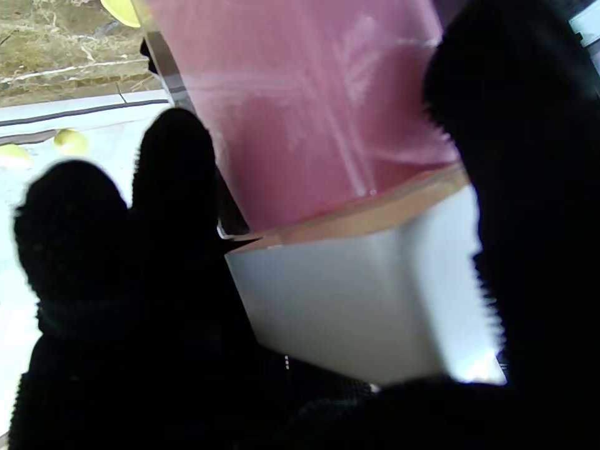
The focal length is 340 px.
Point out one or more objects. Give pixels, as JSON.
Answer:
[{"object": "pink container", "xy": [301, 113]}]

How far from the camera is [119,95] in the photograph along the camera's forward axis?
0.50 metres

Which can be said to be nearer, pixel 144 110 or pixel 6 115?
pixel 6 115

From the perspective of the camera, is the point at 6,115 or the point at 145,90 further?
the point at 145,90

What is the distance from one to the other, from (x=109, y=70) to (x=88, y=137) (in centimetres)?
9.6

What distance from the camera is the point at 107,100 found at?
1.600ft

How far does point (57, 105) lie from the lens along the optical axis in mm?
439

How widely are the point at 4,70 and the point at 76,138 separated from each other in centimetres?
11.4

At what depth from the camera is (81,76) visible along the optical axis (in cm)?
41.7

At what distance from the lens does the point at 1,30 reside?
285 mm

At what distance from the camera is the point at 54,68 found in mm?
374

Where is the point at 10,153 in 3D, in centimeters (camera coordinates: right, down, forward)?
(-35.8, -8.9, 37.5)

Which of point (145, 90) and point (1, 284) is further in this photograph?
point (145, 90)

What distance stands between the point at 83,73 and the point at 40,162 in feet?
0.43

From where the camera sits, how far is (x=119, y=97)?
502 mm

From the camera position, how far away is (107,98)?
48.9cm

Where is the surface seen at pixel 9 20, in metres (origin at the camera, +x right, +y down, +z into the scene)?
(-0.270, -0.191, 0.279)
